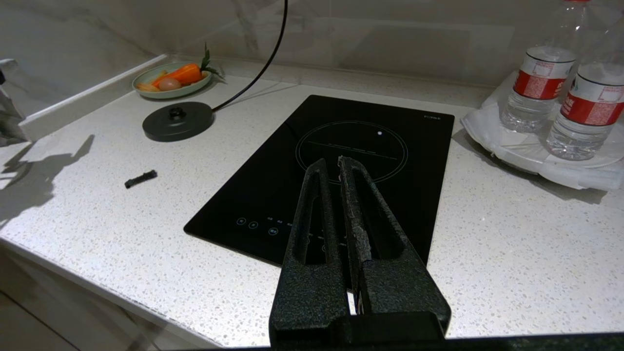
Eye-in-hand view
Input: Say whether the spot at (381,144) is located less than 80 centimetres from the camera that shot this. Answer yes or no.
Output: Yes
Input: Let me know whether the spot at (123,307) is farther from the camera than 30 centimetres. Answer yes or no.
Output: Yes
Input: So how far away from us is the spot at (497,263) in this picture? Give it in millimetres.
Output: It's roughly 360 millimetres from the lens.
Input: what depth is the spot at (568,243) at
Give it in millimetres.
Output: Around 374 millimetres.
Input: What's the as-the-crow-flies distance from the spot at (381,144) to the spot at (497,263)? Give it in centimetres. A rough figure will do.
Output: Somewhere around 26 centimetres.
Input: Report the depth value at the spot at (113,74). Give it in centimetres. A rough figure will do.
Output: Depth: 76 centimetres.
